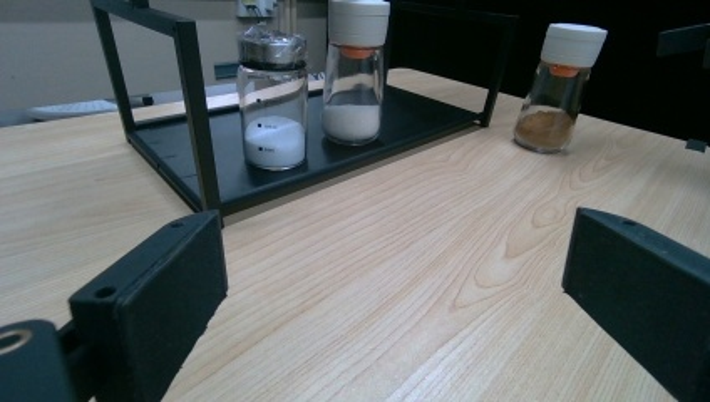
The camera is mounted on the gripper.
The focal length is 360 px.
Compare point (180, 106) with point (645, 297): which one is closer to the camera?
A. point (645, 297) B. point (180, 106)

A

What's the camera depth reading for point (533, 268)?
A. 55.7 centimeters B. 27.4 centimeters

B

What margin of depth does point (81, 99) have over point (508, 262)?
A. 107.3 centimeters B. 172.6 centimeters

A

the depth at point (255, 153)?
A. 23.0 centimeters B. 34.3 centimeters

B

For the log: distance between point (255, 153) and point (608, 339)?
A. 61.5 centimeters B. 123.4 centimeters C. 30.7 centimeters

C

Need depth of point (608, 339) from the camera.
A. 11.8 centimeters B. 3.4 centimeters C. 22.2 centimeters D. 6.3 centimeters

C

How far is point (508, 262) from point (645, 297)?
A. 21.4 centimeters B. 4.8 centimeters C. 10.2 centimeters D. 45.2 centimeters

A

